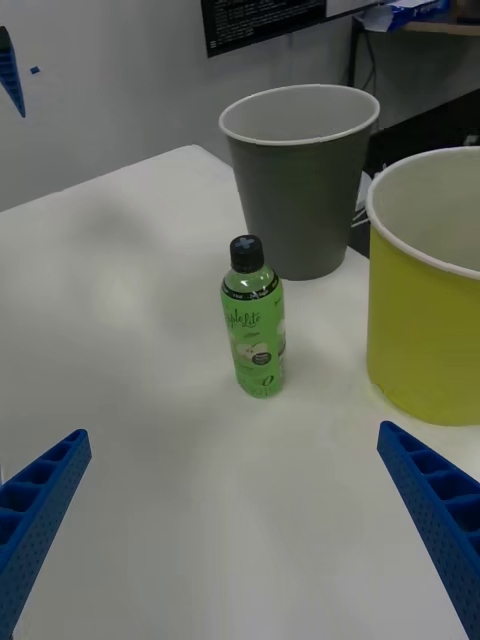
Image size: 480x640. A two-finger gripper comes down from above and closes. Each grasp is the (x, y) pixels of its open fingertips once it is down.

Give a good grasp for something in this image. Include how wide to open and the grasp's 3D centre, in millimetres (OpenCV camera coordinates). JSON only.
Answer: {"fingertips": [[217, 288], [286, 260]], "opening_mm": 75, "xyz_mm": [16, -46, 371]}

